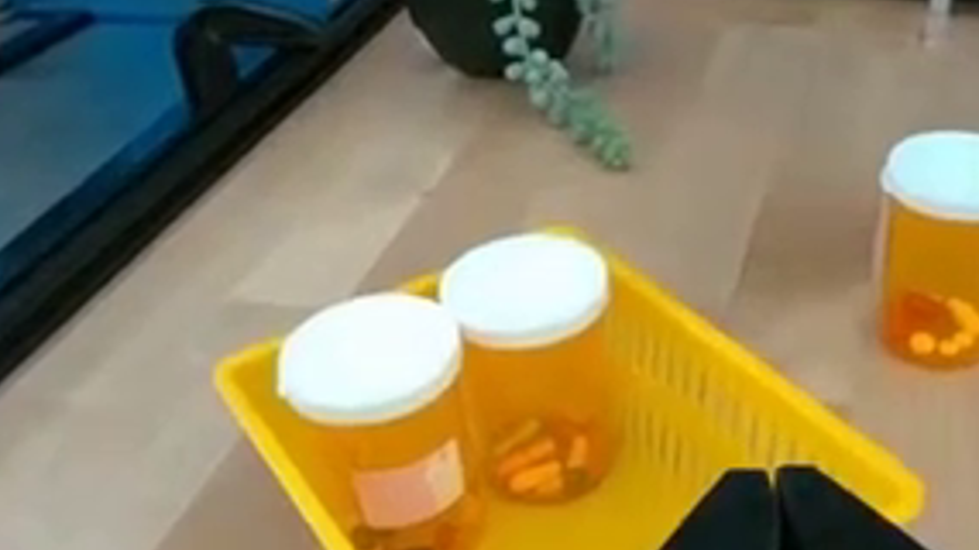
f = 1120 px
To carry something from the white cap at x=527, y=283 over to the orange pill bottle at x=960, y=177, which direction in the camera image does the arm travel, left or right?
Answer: right
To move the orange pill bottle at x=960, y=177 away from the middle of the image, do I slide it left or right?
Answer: right
